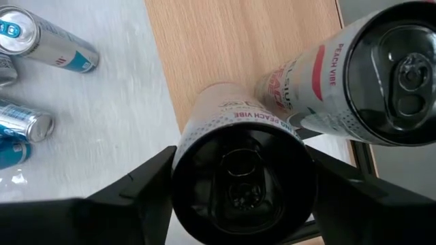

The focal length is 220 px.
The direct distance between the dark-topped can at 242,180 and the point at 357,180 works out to 39 millimetres.
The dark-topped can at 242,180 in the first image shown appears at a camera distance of 86 millimetres.
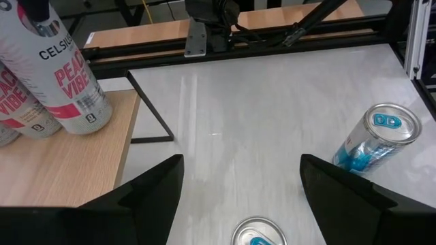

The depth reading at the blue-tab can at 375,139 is 238 millimetres.
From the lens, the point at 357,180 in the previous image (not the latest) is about 69 millimetres away.
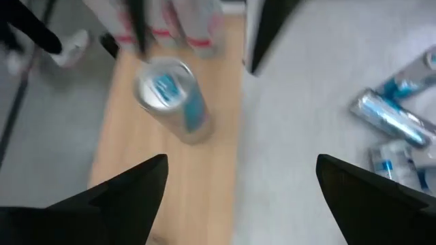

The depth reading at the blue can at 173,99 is 183 millimetres.
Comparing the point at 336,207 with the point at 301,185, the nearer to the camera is the point at 336,207.
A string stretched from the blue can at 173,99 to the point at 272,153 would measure 299 millimetres.
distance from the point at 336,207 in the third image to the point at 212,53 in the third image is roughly 279 millimetres
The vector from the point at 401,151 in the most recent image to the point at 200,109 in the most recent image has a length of 355 millimetres.
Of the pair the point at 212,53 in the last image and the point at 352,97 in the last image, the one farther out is the point at 352,97 in the last image.
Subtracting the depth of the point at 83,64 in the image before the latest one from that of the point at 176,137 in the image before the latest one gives 200 millimetres.
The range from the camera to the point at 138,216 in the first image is 61 millimetres.
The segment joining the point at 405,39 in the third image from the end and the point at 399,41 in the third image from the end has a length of 2 millimetres.
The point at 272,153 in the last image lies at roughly 434 millimetres from the camera.
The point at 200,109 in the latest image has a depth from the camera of 219 millimetres.
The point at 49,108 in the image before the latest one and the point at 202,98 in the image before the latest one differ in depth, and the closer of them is the point at 49,108 in the image before the latest one.
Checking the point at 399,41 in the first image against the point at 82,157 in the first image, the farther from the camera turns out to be the point at 82,157 in the first image.
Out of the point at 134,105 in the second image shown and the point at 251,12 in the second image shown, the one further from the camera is the point at 251,12 in the second image shown.
